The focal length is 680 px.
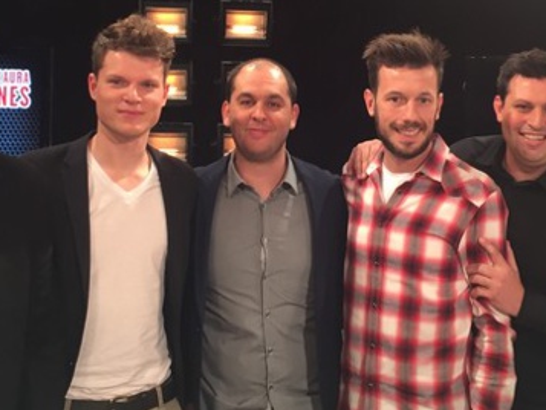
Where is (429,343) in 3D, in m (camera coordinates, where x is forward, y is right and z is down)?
(1.82, 0.41, 0.36)

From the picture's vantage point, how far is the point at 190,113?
4.83 metres

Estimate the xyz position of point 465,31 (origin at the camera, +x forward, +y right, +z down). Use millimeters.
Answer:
(5541, 1519, -1376)

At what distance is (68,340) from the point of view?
1687 millimetres

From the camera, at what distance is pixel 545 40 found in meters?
5.54

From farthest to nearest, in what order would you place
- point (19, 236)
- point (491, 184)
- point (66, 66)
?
point (66, 66), point (491, 184), point (19, 236)

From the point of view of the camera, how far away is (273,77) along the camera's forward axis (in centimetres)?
194

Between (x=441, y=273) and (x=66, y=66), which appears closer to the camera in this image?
(x=441, y=273)

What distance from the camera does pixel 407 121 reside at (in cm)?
187

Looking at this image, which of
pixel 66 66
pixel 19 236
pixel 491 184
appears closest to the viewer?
pixel 19 236

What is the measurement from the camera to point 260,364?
6.08 feet

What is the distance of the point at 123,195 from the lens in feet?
6.00

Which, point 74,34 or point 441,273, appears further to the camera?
point 74,34

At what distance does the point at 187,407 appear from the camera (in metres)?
1.95

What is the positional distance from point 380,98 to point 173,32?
113 inches

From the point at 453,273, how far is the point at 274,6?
13.3 feet

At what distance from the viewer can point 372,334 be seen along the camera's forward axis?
6.09ft

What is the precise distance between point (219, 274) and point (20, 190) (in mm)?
586

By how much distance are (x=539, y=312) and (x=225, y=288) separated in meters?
0.84

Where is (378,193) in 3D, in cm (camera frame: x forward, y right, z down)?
(191, 29, -3)

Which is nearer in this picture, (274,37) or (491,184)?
(491,184)

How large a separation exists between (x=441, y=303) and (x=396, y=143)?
0.44 metres

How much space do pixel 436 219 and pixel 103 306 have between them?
908mm
